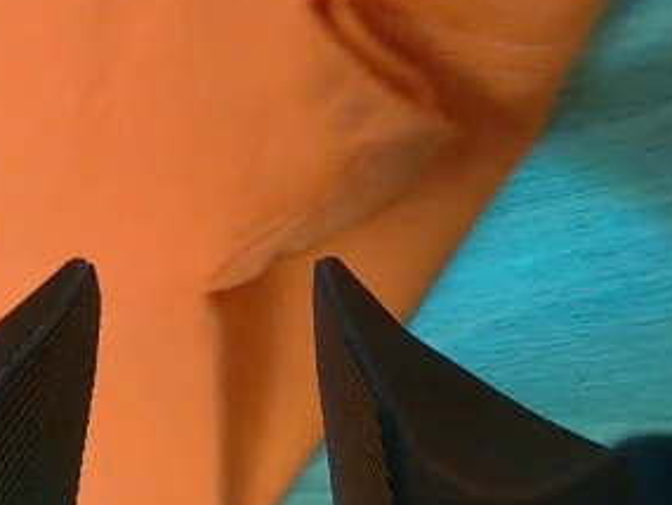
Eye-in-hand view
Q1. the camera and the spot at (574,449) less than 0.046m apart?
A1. no

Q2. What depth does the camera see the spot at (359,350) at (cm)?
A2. I'd estimate 10.7cm.

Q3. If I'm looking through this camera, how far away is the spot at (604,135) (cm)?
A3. It's 16.6cm away.

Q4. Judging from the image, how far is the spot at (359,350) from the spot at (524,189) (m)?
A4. 0.080m or so.

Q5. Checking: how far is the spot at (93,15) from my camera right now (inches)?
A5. 8.1in.

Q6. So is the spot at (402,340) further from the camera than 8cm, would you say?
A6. yes

